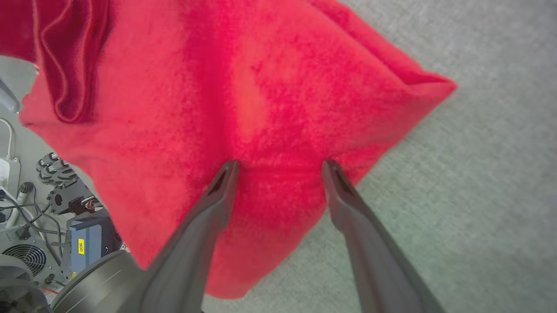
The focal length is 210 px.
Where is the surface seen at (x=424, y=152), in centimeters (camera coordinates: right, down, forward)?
(6.4, -0.1, 9.2)

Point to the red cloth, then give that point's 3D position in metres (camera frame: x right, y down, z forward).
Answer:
[261, 87], at (-0.007, -0.032, 0.102)

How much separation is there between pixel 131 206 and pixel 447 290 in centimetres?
17.1

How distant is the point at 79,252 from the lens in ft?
1.388

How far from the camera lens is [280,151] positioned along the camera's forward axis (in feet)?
0.342

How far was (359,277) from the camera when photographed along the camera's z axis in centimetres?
6.6

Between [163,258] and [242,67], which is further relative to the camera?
[242,67]

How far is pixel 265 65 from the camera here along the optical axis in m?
0.101

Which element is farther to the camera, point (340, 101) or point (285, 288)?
point (285, 288)

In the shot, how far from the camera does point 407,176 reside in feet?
0.310

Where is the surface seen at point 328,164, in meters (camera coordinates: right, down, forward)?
(0.023, 0.005, 0.097)

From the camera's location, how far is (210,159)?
0.111 metres

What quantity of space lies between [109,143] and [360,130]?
0.447 feet

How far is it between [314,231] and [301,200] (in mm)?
19

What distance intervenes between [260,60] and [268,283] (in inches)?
4.78

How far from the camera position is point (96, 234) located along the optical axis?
0.413m

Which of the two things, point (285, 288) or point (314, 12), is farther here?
point (285, 288)

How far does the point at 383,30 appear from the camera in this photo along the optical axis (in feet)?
0.305
